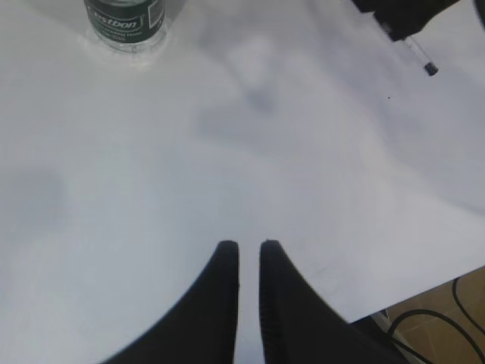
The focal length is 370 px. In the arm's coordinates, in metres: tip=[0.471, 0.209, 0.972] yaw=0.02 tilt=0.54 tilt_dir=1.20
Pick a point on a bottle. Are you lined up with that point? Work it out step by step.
Bottle: at (126, 24)
Spot straight below the gripper: (194, 236)
Error right in the picture ≈ -0.056 m
Error up in the picture ≈ 0.152 m
Picture right, in the arm's axes = (cos(yaw), sin(yaw)) = (cos(0.02), sin(0.02)) = (1.000, 0.020)
Picture up, in the arm's axes = (-sin(yaw), cos(yaw)) = (-0.020, 1.000)
Move = error right · picture right + error up · picture up = -0.056 · (1.000, 0.020) + 0.152 · (-0.020, 1.000) = (-0.059, 0.151) m
New position = tip + move = (0.471, 0.209) + (-0.059, 0.151) = (0.412, 0.360) m
Length of the move = √((-0.059)² + 0.151²) = 0.162 m
Lined up (within 0.02 m)? 0.162 ≥ 0.02, so no
